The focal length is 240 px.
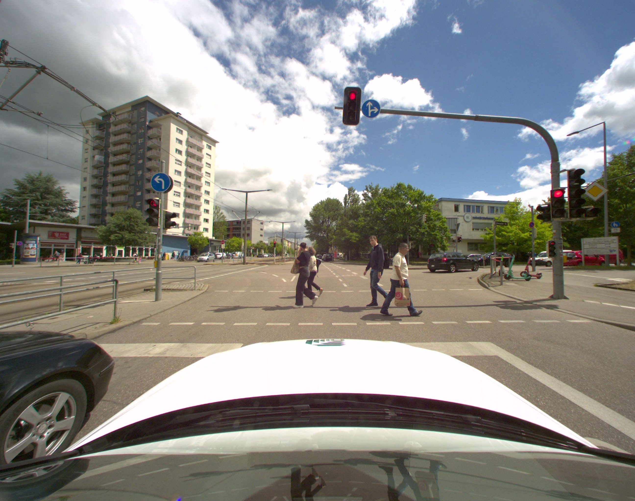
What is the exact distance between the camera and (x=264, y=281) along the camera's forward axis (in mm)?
11907

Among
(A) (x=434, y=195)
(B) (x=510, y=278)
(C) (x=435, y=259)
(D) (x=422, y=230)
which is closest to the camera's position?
(B) (x=510, y=278)

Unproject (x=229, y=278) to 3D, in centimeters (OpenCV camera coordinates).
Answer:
(-549, 171, 1420)

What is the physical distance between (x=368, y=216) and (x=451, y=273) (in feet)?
104

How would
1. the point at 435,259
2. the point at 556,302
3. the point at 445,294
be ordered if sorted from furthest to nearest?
the point at 435,259
the point at 445,294
the point at 556,302

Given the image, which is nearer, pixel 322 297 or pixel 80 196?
pixel 322 297

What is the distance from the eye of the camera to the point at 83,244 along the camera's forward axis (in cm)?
4291

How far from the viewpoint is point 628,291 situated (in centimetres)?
944

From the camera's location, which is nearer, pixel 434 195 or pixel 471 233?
pixel 434 195

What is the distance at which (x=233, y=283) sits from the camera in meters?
11.2

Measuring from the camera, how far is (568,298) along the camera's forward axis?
665 cm

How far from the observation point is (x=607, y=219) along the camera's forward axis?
643 inches

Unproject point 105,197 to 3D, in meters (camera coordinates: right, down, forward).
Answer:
(-60.99, -14.42, 66.86)

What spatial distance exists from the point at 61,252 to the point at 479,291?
59255 mm

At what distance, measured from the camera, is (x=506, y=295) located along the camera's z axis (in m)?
7.61

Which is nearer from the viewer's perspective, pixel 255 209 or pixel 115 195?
pixel 255 209

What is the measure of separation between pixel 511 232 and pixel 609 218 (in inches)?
791

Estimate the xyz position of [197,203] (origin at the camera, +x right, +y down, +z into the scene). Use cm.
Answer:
(-3495, -1268, 6645)

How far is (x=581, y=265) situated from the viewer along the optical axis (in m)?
16.5

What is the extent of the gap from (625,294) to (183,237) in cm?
6751

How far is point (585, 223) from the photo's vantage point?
58.8ft

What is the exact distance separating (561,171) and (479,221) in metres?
39.1

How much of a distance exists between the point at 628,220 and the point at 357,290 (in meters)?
21.7
